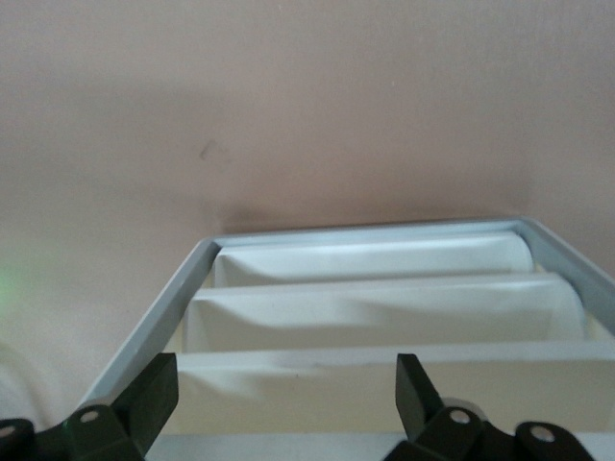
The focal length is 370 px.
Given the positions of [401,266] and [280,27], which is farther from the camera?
[401,266]

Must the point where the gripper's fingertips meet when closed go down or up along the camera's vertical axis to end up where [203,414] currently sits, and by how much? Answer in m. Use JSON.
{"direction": "down", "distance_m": 0.041}

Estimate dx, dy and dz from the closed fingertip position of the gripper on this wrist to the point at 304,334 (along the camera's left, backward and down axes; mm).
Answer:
(-6, -102, 9)

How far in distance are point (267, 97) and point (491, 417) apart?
25.9cm

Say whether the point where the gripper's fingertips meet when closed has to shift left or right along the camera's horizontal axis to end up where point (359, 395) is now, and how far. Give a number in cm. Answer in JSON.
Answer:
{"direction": "right", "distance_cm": 3.7}

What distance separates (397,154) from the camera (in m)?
0.30

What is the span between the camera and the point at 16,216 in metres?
0.35

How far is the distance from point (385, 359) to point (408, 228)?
0.15 metres

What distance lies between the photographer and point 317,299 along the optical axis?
0.26m

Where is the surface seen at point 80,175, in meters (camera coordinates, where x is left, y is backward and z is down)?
(0.206, -0.330, -0.053)

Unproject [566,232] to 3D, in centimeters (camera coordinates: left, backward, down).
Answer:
(-22.1, -31.8, -0.2)

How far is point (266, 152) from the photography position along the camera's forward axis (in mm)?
307

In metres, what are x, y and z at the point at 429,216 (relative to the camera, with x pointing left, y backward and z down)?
(-0.103, -0.322, -0.016)

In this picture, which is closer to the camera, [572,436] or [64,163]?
[572,436]

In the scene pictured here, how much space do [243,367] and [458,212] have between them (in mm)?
223

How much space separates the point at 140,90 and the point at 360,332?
25.2 centimetres

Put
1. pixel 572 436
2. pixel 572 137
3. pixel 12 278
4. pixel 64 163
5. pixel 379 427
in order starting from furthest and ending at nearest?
pixel 12 278
pixel 64 163
pixel 572 137
pixel 379 427
pixel 572 436

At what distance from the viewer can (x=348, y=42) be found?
0.27 meters

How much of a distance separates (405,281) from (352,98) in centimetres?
14.3

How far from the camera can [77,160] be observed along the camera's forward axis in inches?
12.75

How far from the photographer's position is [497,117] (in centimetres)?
28.2

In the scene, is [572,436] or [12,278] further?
[12,278]

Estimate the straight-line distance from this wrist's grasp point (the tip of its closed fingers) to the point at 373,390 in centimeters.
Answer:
5.7

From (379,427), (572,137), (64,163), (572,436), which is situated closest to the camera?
(572,436)

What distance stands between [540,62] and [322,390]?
10.52 inches

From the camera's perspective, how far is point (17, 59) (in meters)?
0.29

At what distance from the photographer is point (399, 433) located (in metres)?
0.19
